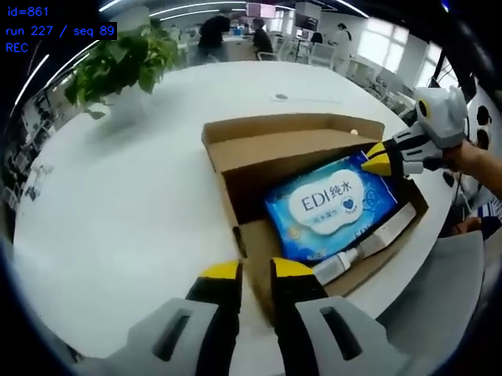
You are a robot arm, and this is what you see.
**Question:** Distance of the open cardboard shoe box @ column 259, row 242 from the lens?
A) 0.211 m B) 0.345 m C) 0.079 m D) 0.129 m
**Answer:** A) 0.211 m

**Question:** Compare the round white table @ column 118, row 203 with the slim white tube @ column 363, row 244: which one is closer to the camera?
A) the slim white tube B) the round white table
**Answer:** A) the slim white tube

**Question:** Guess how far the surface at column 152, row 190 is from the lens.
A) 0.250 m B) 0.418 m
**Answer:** A) 0.250 m

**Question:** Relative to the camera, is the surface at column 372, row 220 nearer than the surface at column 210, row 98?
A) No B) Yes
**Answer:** B) Yes

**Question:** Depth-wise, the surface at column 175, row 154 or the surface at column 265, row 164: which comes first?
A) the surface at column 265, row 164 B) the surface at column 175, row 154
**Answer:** A) the surface at column 265, row 164

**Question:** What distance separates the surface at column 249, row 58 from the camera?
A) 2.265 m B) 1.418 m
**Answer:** A) 2.265 m

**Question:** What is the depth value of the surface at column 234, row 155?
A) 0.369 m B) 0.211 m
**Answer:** B) 0.211 m

